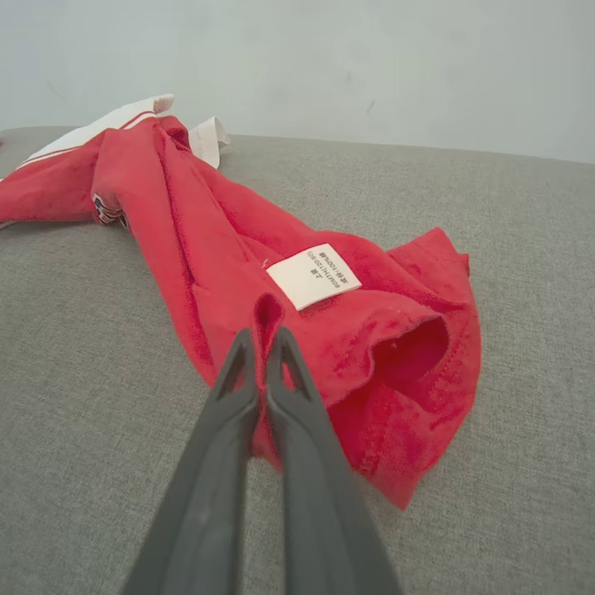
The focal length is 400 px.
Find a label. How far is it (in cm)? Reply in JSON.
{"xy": [314, 276], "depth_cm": 16.4}
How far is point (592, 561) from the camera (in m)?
0.130
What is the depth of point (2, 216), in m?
0.279
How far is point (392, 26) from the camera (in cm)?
48.4
